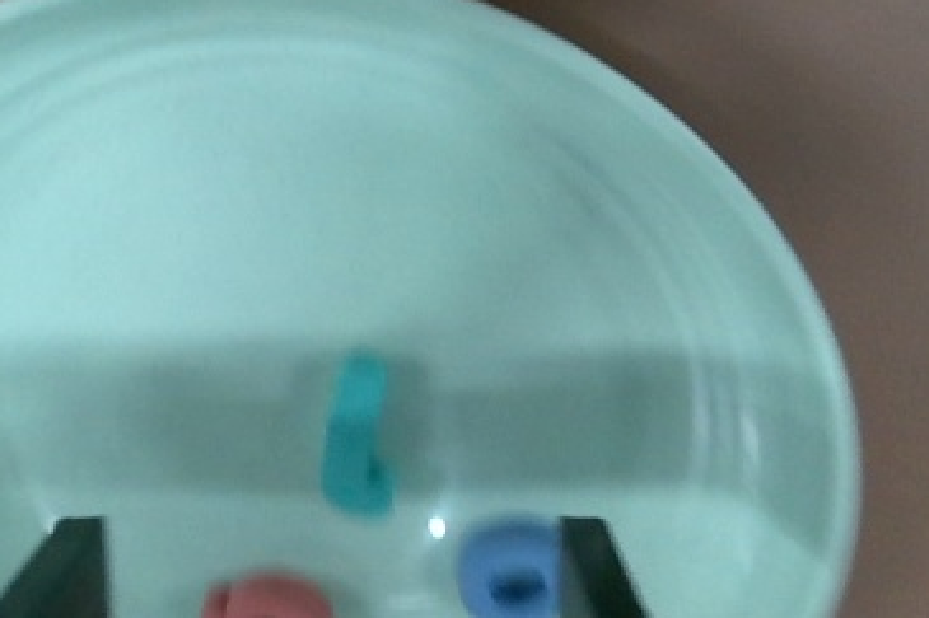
By how much should the gripper move forward to bring its tips level with the green plate near <82, 146>? If it isn't there, say "missing".
=> 1.3 centimeters
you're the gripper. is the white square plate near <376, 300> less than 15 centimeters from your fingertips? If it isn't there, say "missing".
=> missing
